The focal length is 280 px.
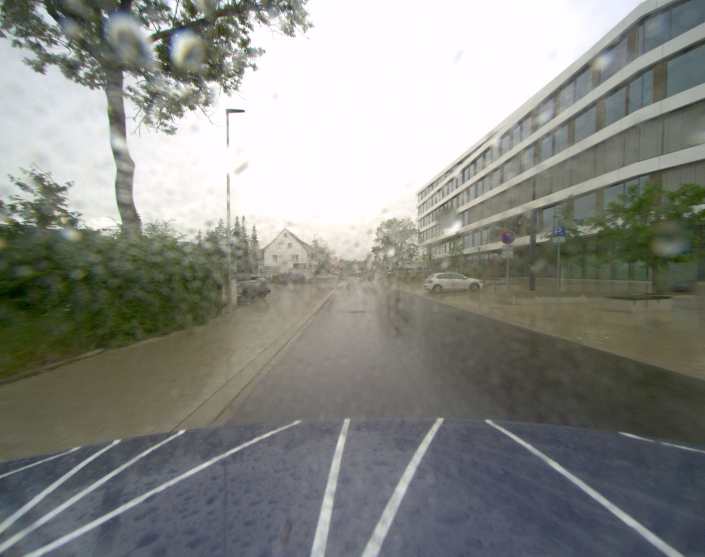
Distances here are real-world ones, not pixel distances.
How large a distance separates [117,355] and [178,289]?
78.1 inches

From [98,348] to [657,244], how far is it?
21667 millimetres

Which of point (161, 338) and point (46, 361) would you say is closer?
point (46, 361)

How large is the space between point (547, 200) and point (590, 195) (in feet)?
14.9

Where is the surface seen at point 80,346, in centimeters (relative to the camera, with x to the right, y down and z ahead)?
(-516, 129, 513)

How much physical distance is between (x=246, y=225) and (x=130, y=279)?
62.1 metres

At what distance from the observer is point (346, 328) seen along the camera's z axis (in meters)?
8.78

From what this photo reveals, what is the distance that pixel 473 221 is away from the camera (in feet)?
172

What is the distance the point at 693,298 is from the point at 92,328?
23139 millimetres

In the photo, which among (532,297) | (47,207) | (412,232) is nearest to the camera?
(47,207)

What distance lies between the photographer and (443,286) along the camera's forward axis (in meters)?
19.4

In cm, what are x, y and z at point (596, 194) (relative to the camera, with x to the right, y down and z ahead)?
(2328, -797, 2673)

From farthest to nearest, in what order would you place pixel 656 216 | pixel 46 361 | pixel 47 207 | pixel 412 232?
pixel 412 232 → pixel 656 216 → pixel 47 207 → pixel 46 361

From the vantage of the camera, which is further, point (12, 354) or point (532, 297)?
point (532, 297)

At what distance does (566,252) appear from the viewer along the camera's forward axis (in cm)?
2270

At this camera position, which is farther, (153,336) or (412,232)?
(412,232)

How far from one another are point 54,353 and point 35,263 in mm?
2525

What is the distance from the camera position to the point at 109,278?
18.1ft

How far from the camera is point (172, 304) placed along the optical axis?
7.29 meters

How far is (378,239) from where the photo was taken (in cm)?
6033

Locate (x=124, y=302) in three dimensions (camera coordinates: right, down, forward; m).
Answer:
(-4.98, 0.53, 5.93)

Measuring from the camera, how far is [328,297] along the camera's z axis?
66.3 feet

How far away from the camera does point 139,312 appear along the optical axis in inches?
242
